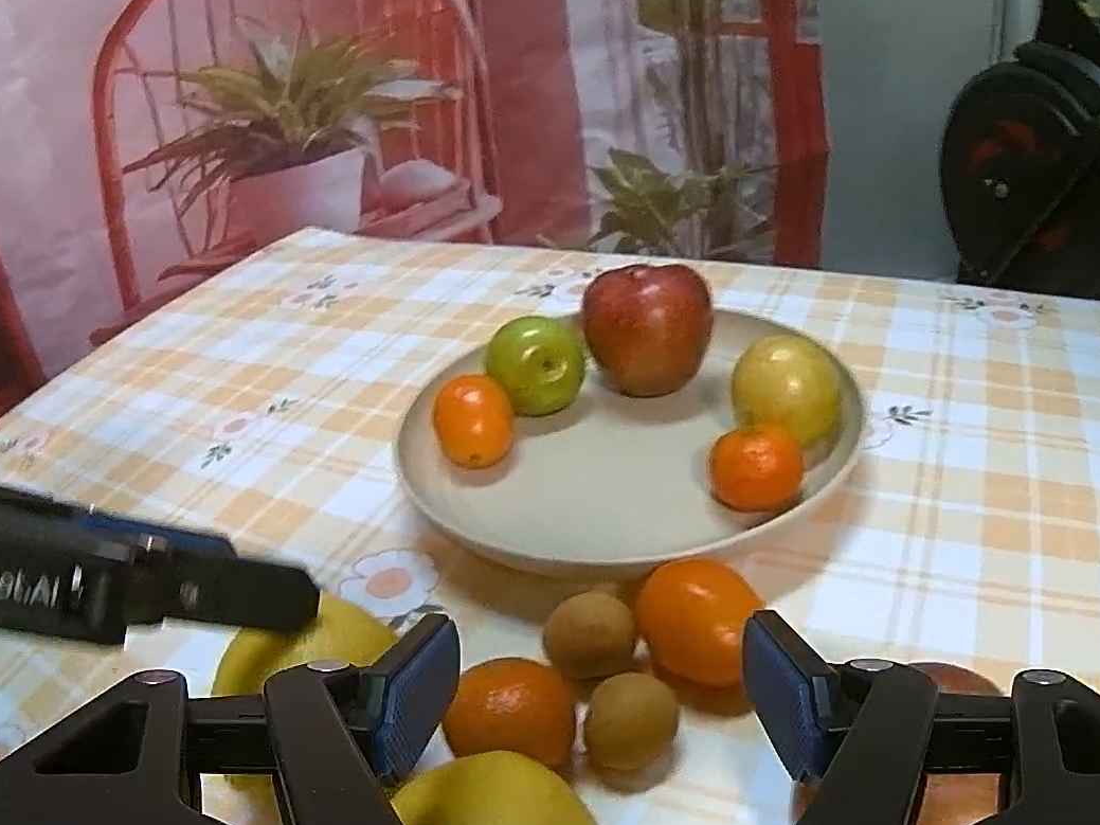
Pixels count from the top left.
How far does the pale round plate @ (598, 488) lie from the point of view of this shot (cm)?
32.0 cm.
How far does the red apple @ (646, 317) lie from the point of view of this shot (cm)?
33.8 cm.
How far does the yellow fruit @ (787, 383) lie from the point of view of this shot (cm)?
30.4 cm.
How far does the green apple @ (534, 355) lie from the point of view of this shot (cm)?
34.5 cm.
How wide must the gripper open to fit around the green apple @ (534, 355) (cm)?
4.0 cm.
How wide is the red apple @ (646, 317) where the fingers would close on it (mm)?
57 mm.
